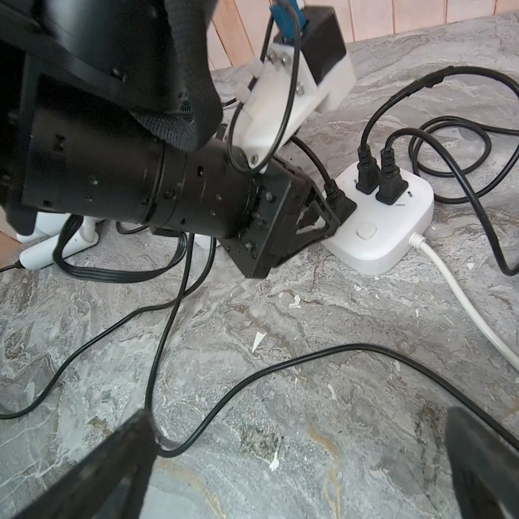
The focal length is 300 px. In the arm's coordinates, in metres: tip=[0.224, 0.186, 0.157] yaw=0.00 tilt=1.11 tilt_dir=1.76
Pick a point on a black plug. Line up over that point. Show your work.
Black plug: pixel (367, 166)
Where the gripper would land: (377, 456)
Gap right in the picture ≈ 0.029 m (measured in the arm's xy plane; from this camera angle, the point appears left of the landing spot)
Gap up in the picture ≈ 0.207 m
Picture right, in the arm's axes = (cos(yaw), sin(yaw)) = (cos(0.00), sin(0.00)) = (1.000, 0.000)
Picture up, in the arm's axes = (-sin(yaw), cos(yaw)) = (0.000, 1.000)
Move = gap right × picture right + gap up × picture up = 0.029 × (1.000, 0.000) + 0.207 × (0.000, 1.000) = (0.029, 0.207) m
New position = tip + move = (0.224, 0.186) + (0.029, 0.207) = (0.253, 0.393) m
Length of the move = √(0.029² + 0.207²) = 0.209 m
Already lined up (within 0.02 m)? 0.209 ≥ 0.02, so no
